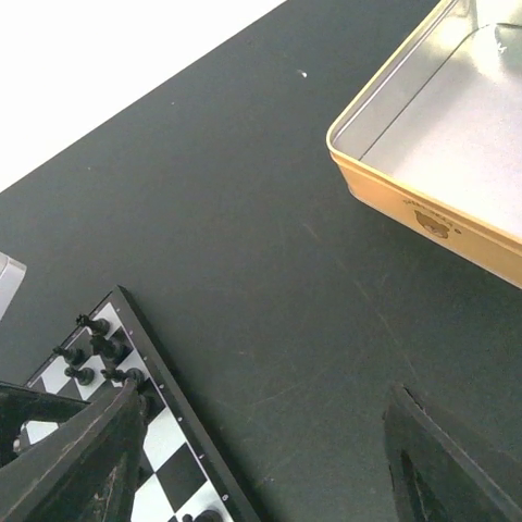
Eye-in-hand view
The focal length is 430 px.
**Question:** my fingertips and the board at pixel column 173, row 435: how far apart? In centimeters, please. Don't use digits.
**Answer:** twenty-three centimetres

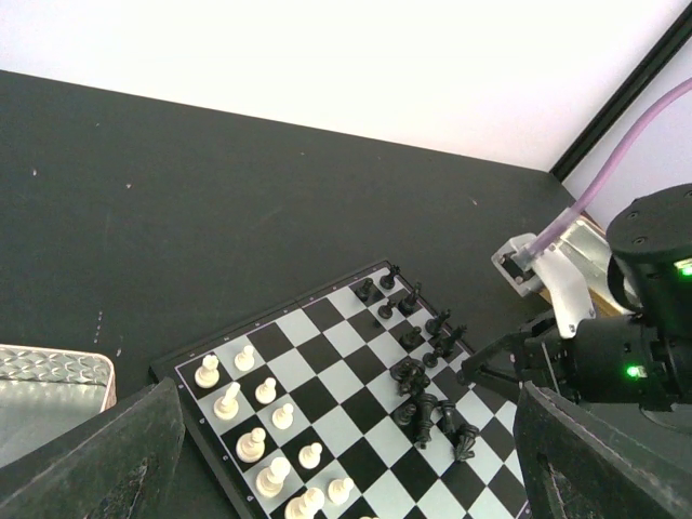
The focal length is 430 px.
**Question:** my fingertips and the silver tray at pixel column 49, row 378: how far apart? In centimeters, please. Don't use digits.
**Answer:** thirty centimetres

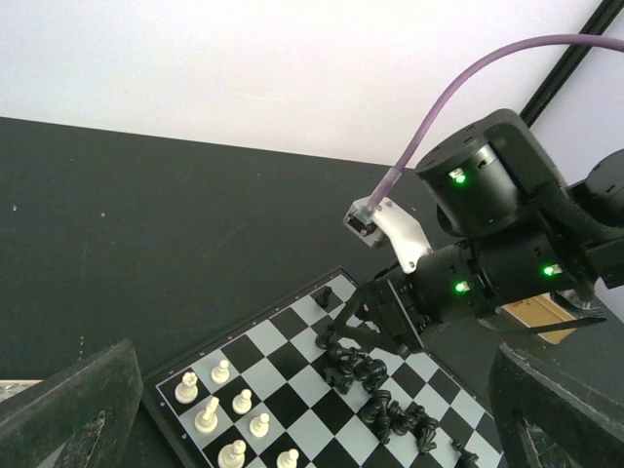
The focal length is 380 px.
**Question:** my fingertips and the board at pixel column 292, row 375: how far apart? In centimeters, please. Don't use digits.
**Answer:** twenty-nine centimetres

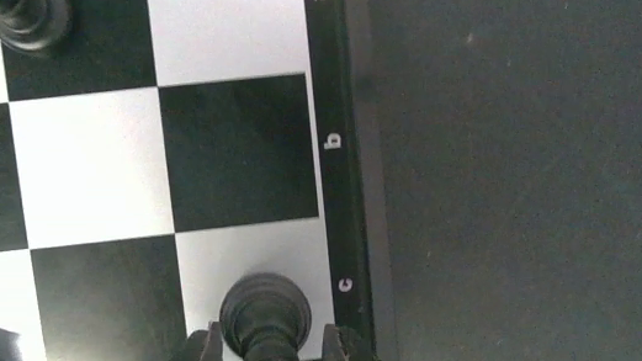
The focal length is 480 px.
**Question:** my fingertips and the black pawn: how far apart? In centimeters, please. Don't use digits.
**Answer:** eight centimetres

